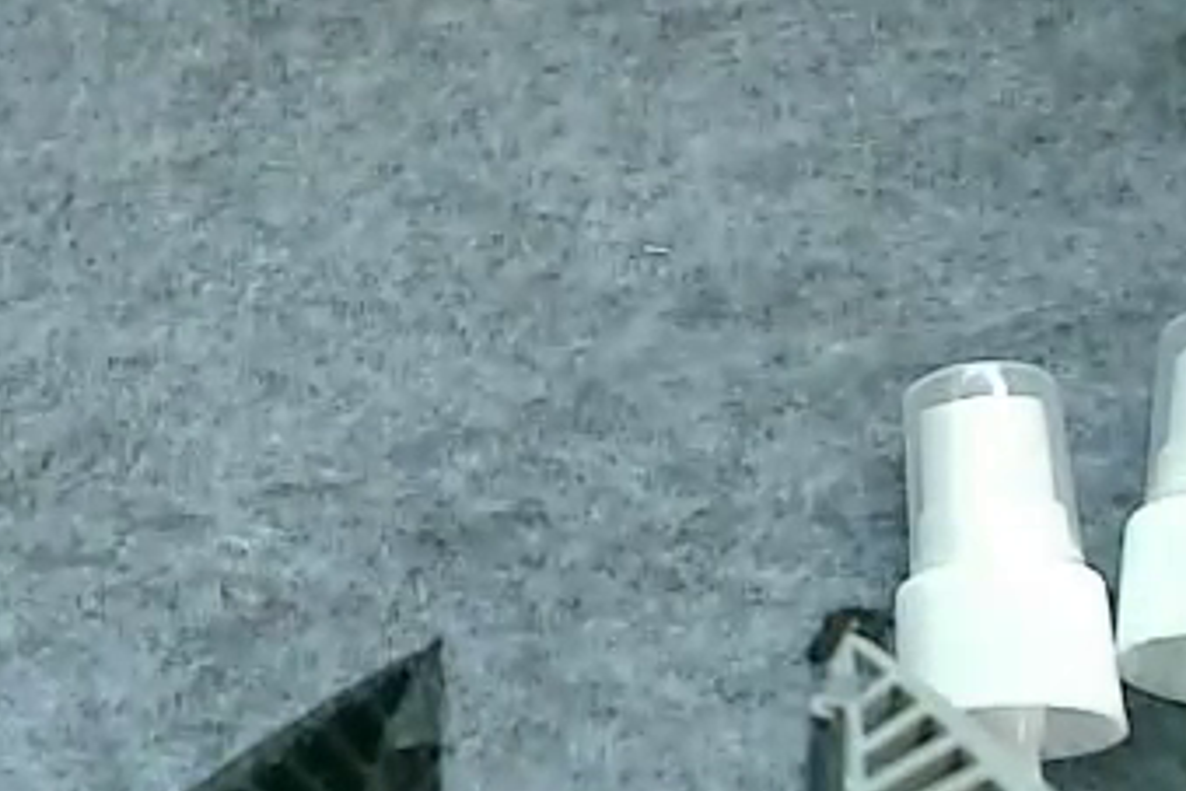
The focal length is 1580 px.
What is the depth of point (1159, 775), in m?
0.17
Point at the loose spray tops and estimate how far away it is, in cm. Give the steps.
Location: (1005, 554)
Edge pixels: (903, 585), (1082, 549)
Span in the image = sqrt((1082 - 903)^2 + (585 - 549)^2) = 183 px
Actual span: about 1.9 cm
Distance = focal length * actual span / span in the image = 1580 * 1.9 / 183 = 16.4 cm
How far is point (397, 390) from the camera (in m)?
0.21
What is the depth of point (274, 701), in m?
0.19
